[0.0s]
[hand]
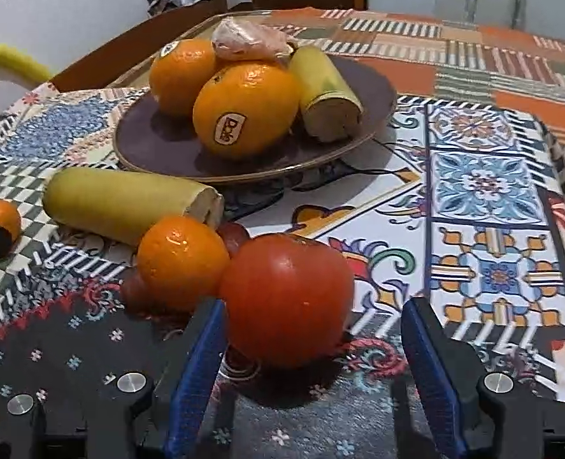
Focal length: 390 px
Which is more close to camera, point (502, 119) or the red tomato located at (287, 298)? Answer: red tomato located at (287, 298)
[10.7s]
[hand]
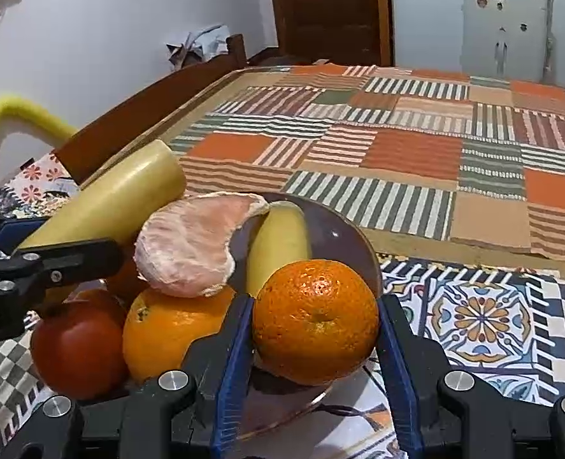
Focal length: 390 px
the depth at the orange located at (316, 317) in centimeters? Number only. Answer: 10.1
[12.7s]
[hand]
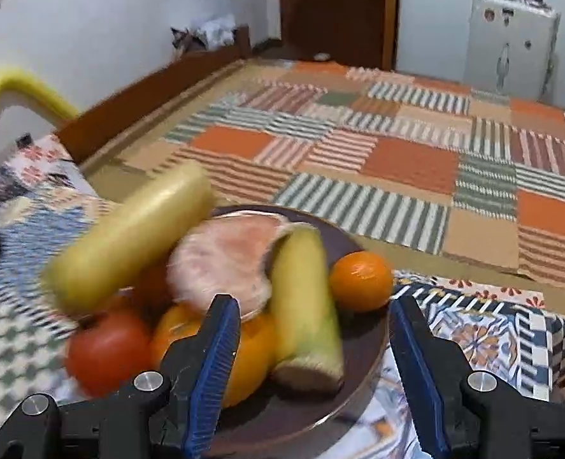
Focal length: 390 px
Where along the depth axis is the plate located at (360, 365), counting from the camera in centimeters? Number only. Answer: 19.5
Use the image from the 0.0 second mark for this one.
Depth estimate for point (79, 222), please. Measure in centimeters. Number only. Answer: 19.3
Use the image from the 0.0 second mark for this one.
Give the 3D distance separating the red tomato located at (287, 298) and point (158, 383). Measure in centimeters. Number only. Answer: 5.1
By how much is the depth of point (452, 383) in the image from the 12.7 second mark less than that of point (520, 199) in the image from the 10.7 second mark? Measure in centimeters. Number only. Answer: 47.9
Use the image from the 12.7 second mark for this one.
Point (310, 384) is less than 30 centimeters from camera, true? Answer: yes
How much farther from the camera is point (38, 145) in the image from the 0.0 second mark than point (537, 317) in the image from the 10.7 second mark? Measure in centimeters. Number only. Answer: 13.1
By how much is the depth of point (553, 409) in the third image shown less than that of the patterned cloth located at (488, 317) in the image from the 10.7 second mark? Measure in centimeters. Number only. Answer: 13.4
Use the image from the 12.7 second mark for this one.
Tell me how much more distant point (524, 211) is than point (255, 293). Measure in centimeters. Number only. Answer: 42.4
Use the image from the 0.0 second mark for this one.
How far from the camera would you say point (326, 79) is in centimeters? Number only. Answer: 21.8
